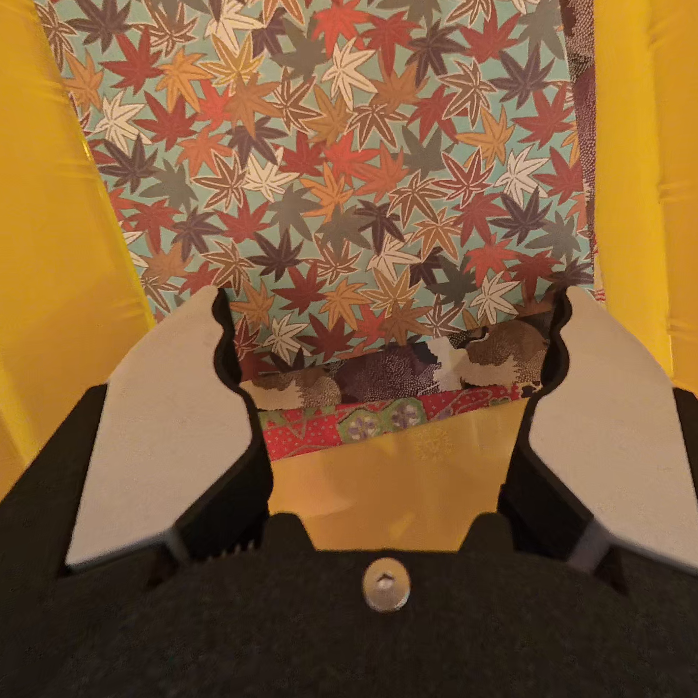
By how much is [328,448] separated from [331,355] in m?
0.04

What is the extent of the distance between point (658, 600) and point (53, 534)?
0.276 feet

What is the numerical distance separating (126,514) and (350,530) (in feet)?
0.39

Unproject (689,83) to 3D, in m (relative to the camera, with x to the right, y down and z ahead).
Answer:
(0.096, -0.075, 0.094)

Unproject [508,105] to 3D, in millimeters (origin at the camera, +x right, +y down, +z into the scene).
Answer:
(51, -77, 112)

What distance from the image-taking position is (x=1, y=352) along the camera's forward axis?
10.7cm

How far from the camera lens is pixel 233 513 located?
0.07 meters

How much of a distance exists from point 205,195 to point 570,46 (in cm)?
12.5

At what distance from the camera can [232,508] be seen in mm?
73

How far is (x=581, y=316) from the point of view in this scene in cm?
9.7

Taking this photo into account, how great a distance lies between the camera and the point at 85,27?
12.1 centimetres

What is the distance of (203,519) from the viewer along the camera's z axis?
6.8 centimetres

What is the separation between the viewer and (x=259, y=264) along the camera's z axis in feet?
0.45

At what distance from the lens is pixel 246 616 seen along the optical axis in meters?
0.05

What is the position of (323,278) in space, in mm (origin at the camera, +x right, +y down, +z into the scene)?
(-8, -25, 136)

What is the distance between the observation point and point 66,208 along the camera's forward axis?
0.13m
